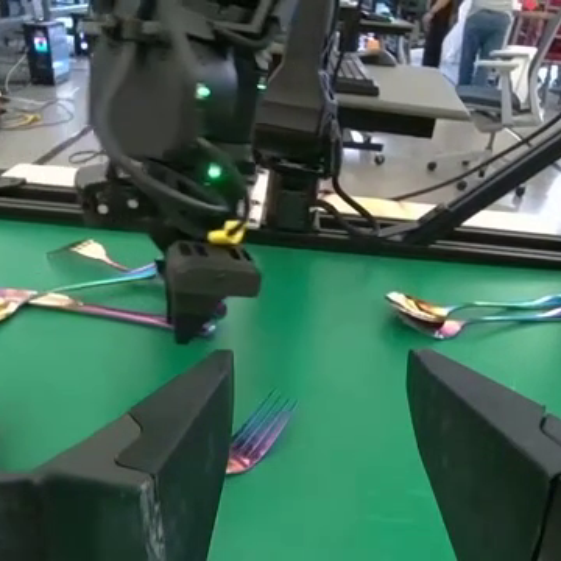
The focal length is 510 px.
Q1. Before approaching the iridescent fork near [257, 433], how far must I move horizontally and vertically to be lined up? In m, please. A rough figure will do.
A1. Move 0.03 m left and 0.15 m down.

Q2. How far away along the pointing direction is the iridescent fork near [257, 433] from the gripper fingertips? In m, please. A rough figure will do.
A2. Estimated 0.18 m.

